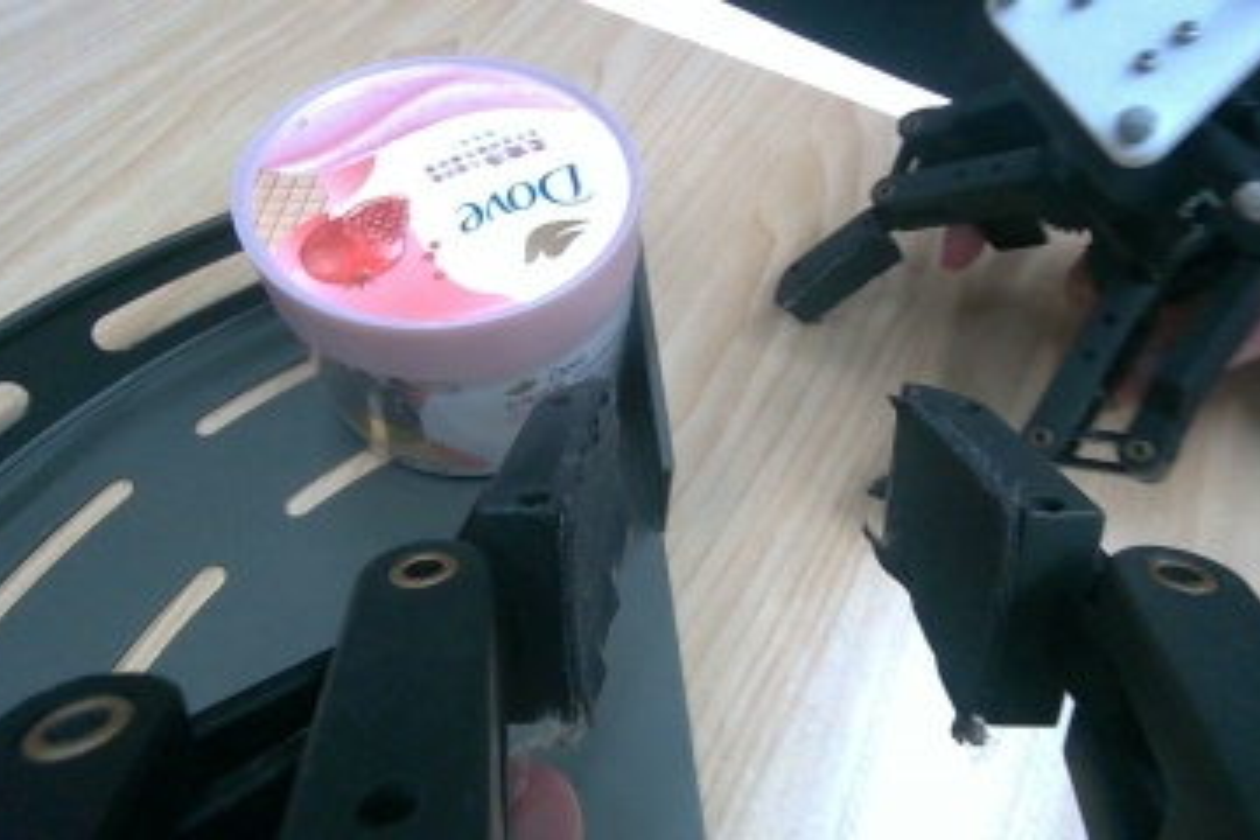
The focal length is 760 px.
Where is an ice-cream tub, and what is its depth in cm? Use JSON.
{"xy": [435, 190], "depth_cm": 18.1}
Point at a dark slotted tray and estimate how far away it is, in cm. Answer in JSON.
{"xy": [106, 453], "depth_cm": 21.3}
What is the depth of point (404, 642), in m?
0.062
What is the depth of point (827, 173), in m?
0.309
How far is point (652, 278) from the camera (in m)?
0.270
